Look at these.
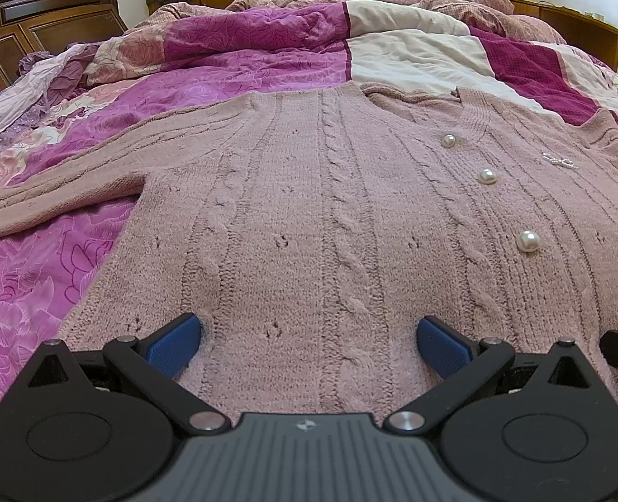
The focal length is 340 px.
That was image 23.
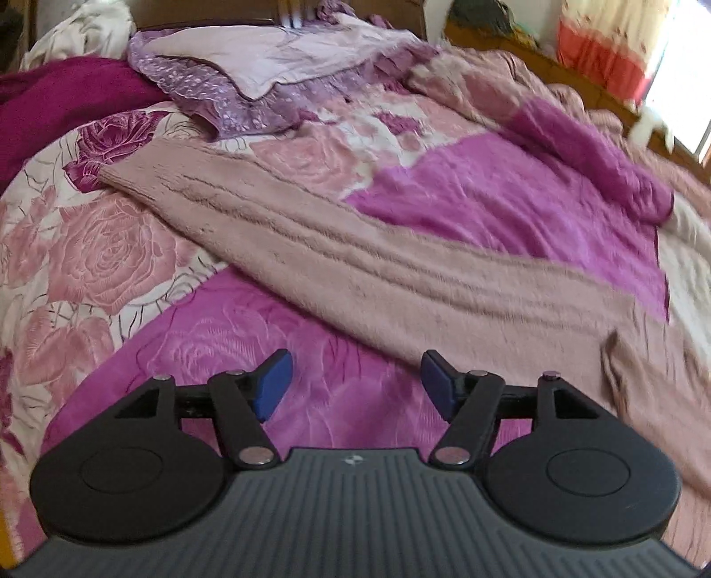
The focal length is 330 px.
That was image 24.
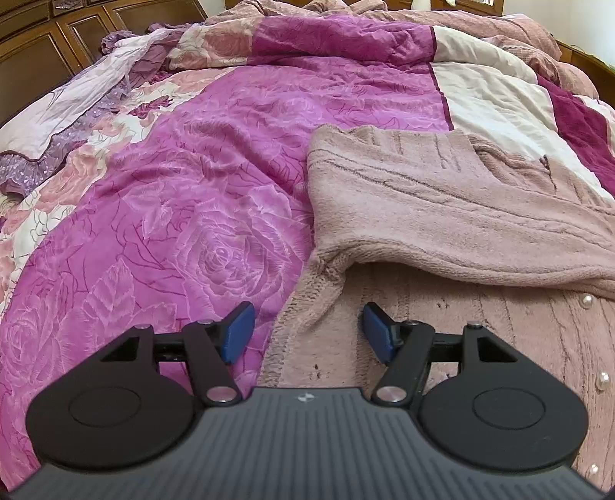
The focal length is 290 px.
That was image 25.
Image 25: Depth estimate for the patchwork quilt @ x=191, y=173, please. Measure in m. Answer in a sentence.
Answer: The patchwork quilt @ x=191, y=173 appears at a camera distance of 0.258 m.
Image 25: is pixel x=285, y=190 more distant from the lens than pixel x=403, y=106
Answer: no
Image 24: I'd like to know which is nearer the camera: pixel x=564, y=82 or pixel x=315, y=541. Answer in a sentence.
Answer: Out of pixel x=564, y=82 and pixel x=315, y=541, closest to the camera is pixel x=315, y=541.
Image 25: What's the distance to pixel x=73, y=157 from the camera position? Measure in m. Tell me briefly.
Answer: The z-distance from the camera to pixel x=73, y=157 is 0.270 m.
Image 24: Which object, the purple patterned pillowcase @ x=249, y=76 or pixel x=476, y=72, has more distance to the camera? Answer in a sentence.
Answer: Of the purple patterned pillowcase @ x=249, y=76 and pixel x=476, y=72, the more distant from the viewpoint is pixel x=476, y=72.
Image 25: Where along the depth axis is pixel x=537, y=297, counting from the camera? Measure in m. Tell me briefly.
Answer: From the lens, pixel x=537, y=297 is about 0.152 m away.
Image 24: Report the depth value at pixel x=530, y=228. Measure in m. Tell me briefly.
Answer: The picture puts pixel x=530, y=228 at a depth of 0.292 m.
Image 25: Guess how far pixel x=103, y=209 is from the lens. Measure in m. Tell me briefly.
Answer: From the lens, pixel x=103, y=209 is about 0.227 m away.
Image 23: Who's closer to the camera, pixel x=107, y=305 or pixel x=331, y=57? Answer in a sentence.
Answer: Of pixel x=107, y=305 and pixel x=331, y=57, the one in front from the camera's view is pixel x=107, y=305.
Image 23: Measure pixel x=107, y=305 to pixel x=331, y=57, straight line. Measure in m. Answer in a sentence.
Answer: The actual distance between pixel x=107, y=305 and pixel x=331, y=57 is close to 0.568 m.
